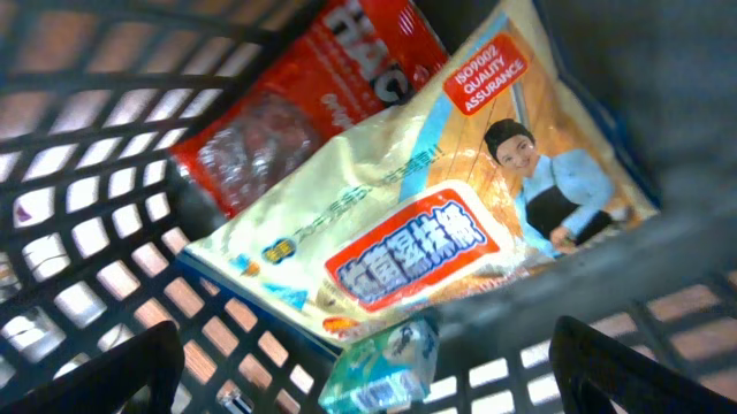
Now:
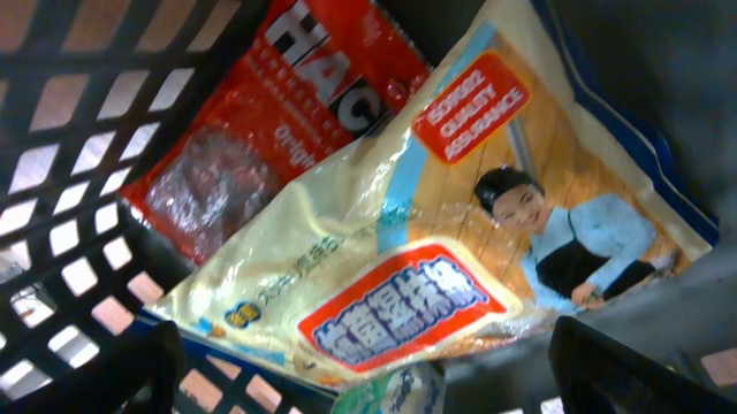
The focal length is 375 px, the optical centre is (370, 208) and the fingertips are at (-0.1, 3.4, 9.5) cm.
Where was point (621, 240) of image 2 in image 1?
[589, 191]
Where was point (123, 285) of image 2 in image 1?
[160, 235]
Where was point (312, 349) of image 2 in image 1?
[334, 285]
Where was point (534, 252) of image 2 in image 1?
[525, 193]
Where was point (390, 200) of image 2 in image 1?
[419, 145]
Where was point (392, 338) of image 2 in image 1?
[404, 276]
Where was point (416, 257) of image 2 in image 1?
[431, 202]
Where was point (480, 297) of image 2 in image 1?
[480, 239]
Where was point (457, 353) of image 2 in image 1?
[456, 292]
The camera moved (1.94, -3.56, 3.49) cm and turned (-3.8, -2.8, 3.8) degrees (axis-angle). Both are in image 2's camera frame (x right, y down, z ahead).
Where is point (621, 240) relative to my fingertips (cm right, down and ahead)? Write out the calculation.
Match in image 1: (589, 191)
Lens distortion: small
Corrected for the turn = (589, 191) rotated by (3.8, 2.8, -3.8) degrees = (613, 149)
Shift in y = 149 - 240 = -91 px
Pixels from centre = 149 - 208 = -59 px
Depth = (focal length · move down - pixels from centre · move ahead) / shift = (375 · (-3.56) - (-59) · 3.49) / (-91) = (-1335 - (-205.91)) / (-91) = -1129.09 / (-91) = 12.4 cm
Right of the camera = (x - centre x) · depth / focal length = (621 - 370) · 12.4 / 375 = 8.3 cm
Down from the camera = (y - centre y) · depth / focal length = (240 - 208) · 12.4 / 375 = 1.1 cm
From the fingertips = (right, down, depth) - fingertips = (8.3, 1.1, 12.4) - (-0.1, 3.4, 9.5) = (8.4, -2.3, 2.9) cm
Between the fingers? no
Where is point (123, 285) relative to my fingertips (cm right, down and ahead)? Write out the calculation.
Match in image 1: (160, 235)
Lens distortion: small
Corrected for the turn = (160, 235) rotated by (3.8, 2.8, -3.8) degrees = (186, 223)
Shift in x = 186 - 123 = 63 px
Pixels from centre = 186 - 370 = -184 px
Depth = (focal length · move right - pixels from centre · move ahead) / shift = (375 · 1.94 - (-184) · 3.49) / 63 = (727.5 - (-642.16)) / 63 = 1369.66 / 63 = 21.7 cm
Right of the camera = (x - centre x) · depth / focal length = (123 - 370) · 21.7 / 375 = -14.3 cm
Down from the camera = (y - centre y) · depth / focal length = (285 - 208) · 21.7 / 375 = 4.5 cm
From the fingertips = (right, down, depth) - fingertips = (-14.3, 4.5, 21.7) - (-0.1, 3.4, 9.5) = (-14.2, 1.1, 12.2) cm
Between the fingers? no
